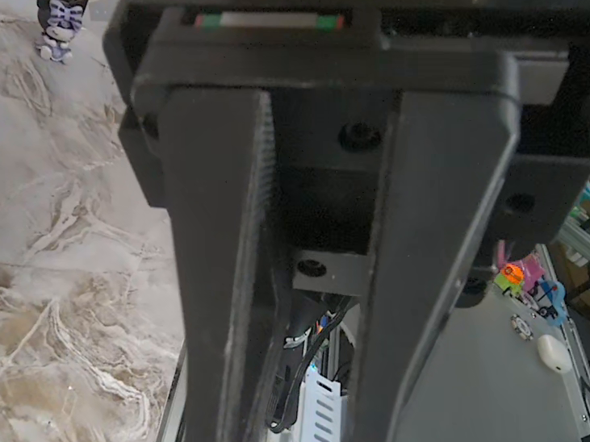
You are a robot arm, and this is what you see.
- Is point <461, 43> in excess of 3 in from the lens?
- Yes.
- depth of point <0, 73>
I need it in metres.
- Close to 0.492 m.
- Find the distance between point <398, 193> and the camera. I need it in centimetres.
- Its depth is about 9.6 cm.
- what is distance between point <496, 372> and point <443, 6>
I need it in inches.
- It's about 24.9 in.
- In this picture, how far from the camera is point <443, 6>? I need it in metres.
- Close to 0.113 m.
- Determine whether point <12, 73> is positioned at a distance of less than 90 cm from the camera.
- Yes.
